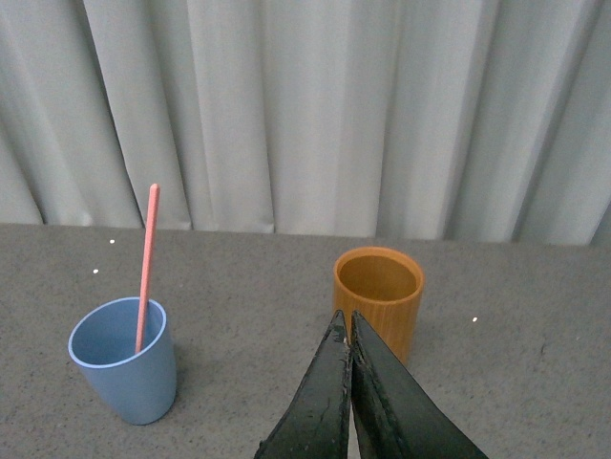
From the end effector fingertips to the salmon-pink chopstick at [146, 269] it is 9.2 in.
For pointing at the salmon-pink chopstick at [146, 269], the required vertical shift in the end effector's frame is down.
